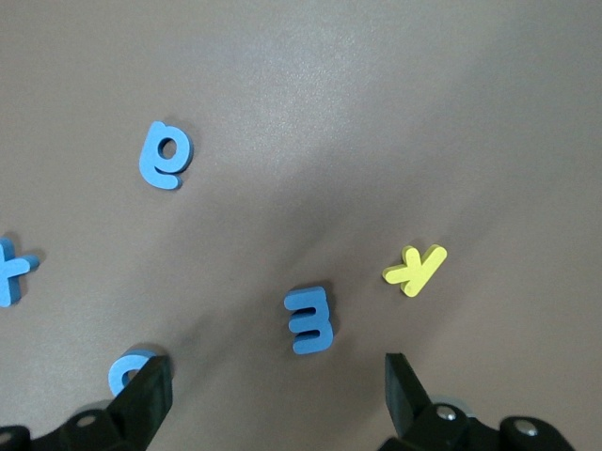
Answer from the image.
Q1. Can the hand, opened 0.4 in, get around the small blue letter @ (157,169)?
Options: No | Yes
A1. No

